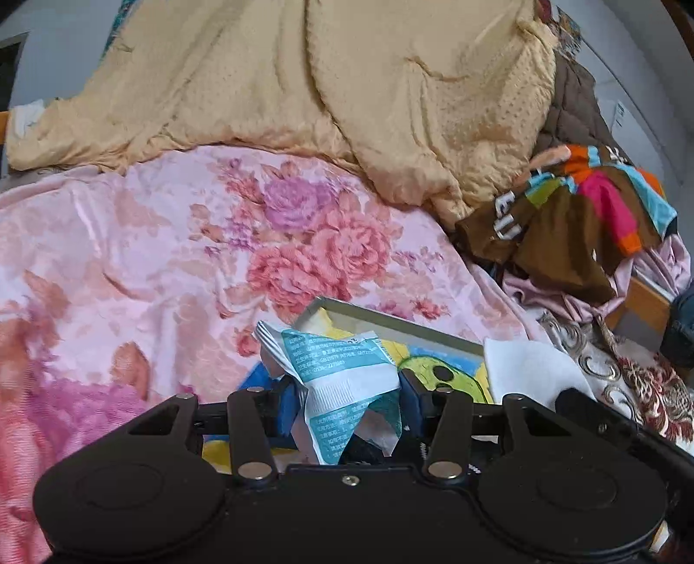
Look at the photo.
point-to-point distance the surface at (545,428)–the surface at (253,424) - 83 millimeters.
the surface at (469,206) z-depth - 631 millimeters.
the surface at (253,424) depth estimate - 78 millimeters.
